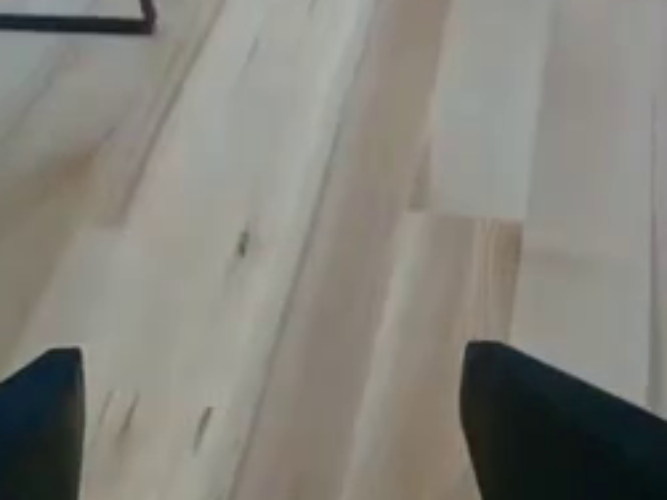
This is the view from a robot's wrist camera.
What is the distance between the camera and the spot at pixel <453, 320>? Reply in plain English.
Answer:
320 millimetres or so.
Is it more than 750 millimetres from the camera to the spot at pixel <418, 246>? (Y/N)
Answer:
N
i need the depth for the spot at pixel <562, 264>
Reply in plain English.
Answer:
It's about 333 millimetres away.
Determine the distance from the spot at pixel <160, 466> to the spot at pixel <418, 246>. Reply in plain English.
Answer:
About 129 millimetres apart.
